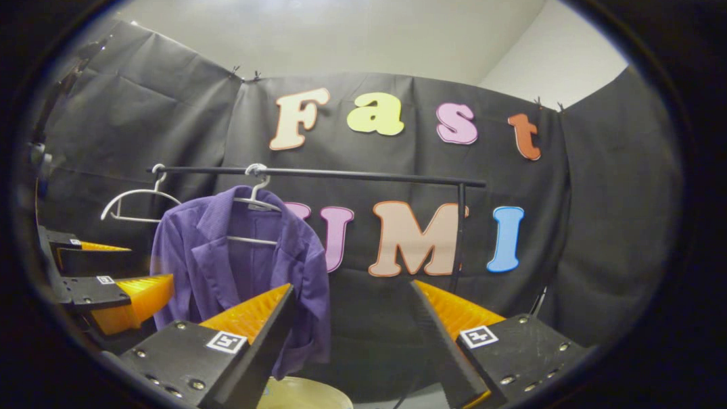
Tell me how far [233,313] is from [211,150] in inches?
37.55

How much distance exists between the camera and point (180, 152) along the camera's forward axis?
601 millimetres

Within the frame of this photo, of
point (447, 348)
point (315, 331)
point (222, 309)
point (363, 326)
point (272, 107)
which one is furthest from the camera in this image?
point (272, 107)

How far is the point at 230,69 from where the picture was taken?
78.3 centimetres

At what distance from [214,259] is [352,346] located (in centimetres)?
71.2

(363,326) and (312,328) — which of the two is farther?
(363,326)

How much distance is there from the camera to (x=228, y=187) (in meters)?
0.797

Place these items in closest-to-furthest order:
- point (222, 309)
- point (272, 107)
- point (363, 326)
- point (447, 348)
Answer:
point (447, 348), point (222, 309), point (363, 326), point (272, 107)

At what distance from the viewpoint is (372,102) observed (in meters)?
0.836

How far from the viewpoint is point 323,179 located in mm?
800

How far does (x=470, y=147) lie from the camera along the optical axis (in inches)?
30.91

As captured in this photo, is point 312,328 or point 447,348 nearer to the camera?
point 447,348

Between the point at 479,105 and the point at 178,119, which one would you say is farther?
the point at 479,105

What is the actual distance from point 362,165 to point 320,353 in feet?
2.478

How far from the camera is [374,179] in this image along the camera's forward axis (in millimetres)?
460

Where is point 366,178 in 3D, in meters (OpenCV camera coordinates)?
(0.006, -0.062, 0.459)

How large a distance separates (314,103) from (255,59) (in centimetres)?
59.4

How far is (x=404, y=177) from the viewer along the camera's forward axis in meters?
0.452

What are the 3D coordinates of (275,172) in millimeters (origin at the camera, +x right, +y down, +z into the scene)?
(-197, -80, 452)

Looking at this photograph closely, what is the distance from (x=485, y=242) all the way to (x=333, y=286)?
0.617 m

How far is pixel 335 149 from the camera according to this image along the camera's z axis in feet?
2.678

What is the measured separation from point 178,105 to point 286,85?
553mm

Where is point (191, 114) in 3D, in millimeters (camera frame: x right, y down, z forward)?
(-724, -428, 620)
